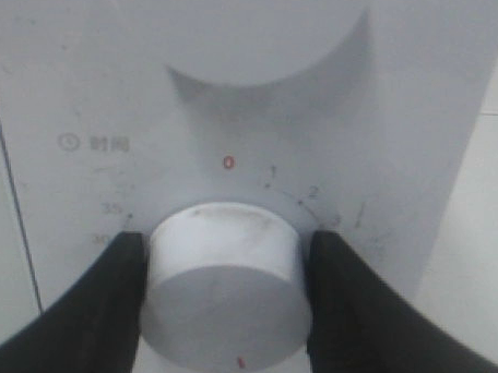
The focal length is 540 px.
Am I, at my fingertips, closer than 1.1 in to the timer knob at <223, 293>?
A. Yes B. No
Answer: A
